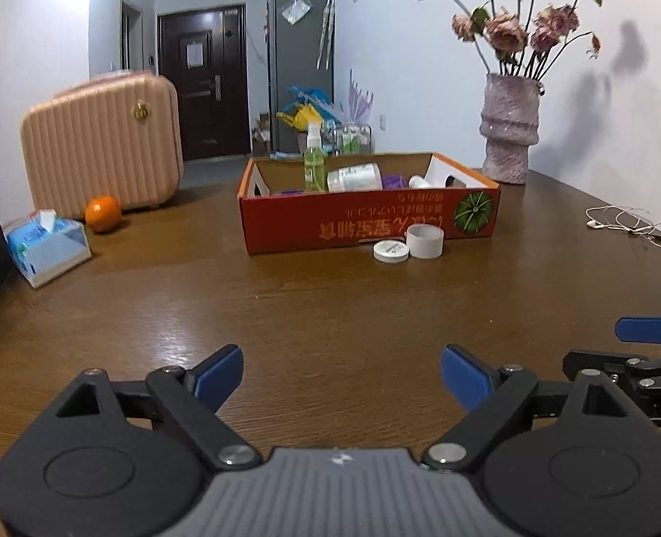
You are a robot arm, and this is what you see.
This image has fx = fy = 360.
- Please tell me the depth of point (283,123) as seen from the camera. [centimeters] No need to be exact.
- 298 cm
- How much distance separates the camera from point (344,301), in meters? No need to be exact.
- 0.34 m
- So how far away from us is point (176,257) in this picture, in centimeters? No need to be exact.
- 42 cm
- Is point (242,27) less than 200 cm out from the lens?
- no
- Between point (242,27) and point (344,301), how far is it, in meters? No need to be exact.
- 4.89 m
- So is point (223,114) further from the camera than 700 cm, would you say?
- no
